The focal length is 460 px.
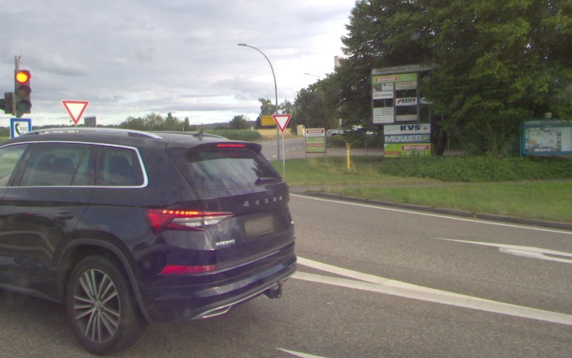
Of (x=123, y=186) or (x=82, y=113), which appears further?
(x=82, y=113)

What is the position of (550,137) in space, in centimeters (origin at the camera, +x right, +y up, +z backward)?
(1129, 174, -2033)

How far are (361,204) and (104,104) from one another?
27.7ft

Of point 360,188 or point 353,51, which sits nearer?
point 360,188

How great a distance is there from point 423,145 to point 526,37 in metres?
7.97

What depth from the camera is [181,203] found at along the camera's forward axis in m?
3.11

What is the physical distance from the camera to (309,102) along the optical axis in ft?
179

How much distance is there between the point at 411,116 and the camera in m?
25.6

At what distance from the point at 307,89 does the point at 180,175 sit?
53.5 metres

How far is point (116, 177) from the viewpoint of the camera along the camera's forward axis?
3337 millimetres

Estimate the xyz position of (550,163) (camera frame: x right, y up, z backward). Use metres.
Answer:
(11.37, 0.67, -20.54)

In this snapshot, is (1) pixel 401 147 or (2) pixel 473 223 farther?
(1) pixel 401 147

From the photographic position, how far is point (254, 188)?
11.6 ft

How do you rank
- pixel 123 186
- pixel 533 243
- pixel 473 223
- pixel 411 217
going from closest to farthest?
pixel 123 186
pixel 533 243
pixel 473 223
pixel 411 217

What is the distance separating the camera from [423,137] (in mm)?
25381

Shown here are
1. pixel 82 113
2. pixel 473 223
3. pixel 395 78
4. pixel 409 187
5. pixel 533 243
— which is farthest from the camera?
pixel 395 78

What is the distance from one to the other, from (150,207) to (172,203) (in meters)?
0.28

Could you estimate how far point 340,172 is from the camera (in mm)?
21809

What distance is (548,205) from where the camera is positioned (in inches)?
440

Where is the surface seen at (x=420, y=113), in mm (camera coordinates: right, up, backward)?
(7309, 3493, -25385)

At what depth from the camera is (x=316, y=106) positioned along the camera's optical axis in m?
54.9

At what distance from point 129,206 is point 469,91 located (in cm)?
2235

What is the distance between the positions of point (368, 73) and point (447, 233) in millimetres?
20163
